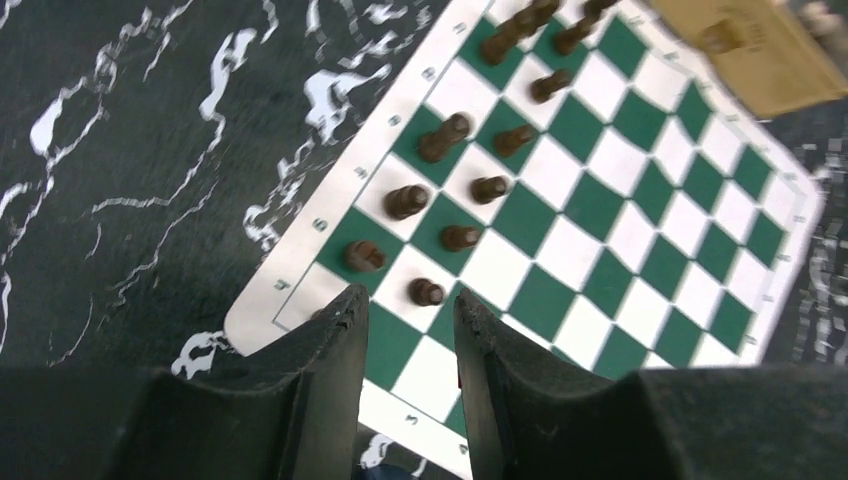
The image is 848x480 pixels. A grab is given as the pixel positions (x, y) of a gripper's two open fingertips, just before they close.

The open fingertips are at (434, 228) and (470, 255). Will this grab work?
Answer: Yes

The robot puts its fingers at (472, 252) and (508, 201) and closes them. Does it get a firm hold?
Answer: No

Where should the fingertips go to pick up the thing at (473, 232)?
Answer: [[448, 208], [458, 269]]

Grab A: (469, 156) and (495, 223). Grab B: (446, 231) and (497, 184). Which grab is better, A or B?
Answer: A

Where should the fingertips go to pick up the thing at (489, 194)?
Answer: [[459, 216], [506, 167]]

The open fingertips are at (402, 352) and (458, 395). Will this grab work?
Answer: No

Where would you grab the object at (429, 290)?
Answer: [[394, 292], [449, 291]]

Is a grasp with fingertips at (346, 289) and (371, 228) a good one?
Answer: Yes

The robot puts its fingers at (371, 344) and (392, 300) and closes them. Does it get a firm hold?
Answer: No

